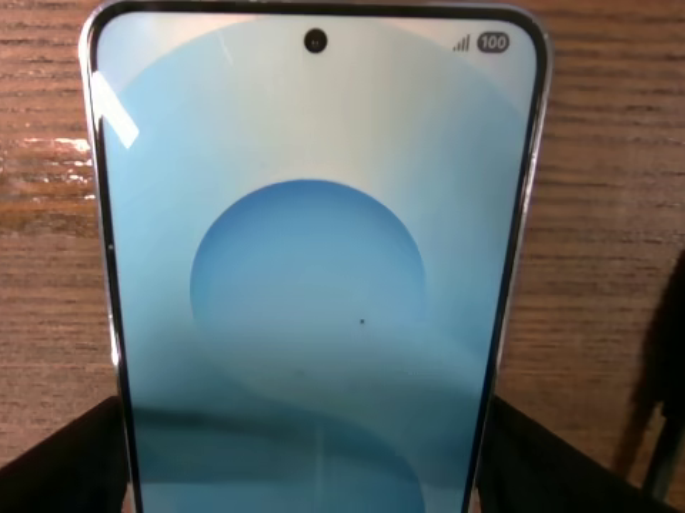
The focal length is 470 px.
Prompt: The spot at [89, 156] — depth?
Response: 78 mm

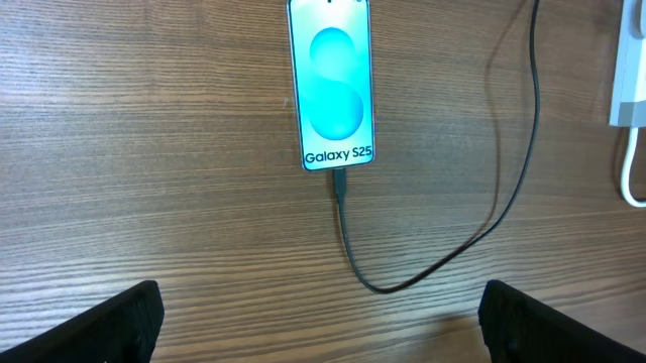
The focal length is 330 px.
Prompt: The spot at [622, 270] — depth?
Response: 484 mm

